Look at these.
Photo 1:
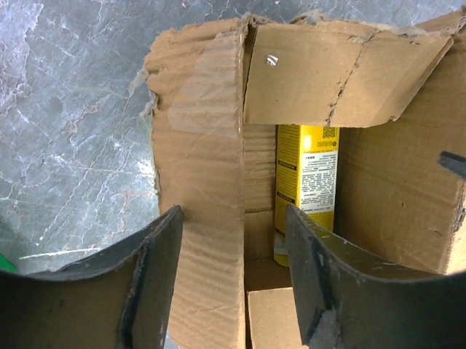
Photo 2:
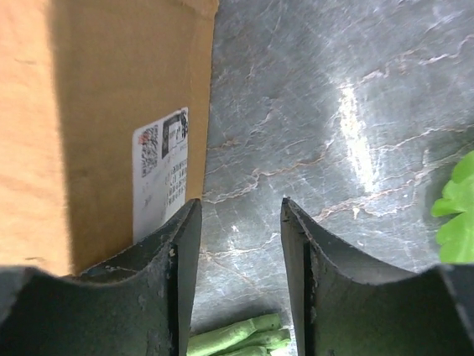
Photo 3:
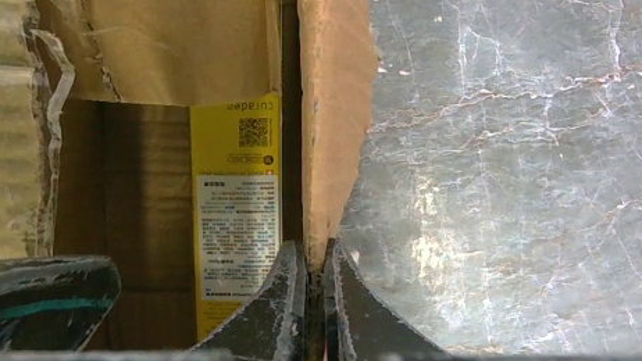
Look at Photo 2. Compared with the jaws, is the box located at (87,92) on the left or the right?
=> left
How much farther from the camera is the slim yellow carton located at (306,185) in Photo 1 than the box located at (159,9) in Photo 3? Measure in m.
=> 0.102 meters
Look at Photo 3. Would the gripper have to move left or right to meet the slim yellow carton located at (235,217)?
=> left
